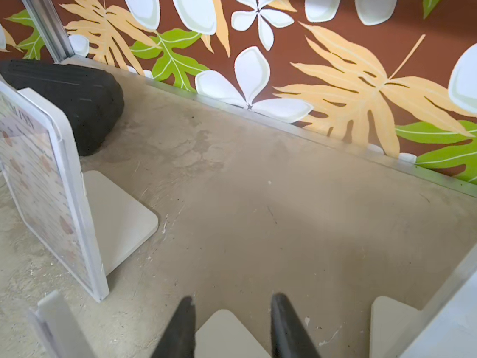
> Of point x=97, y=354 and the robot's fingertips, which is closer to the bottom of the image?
Point x=97, y=354 is closer to the bottom edge than the robot's fingertips.
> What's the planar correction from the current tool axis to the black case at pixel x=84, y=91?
Move 23.2 centimetres to the left and 3.7 centimetres down.
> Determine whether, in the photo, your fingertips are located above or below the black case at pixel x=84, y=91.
In the photo, the fingertips are below the black case at pixel x=84, y=91.
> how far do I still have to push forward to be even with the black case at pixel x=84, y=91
Roughly 37.0 centimetres.
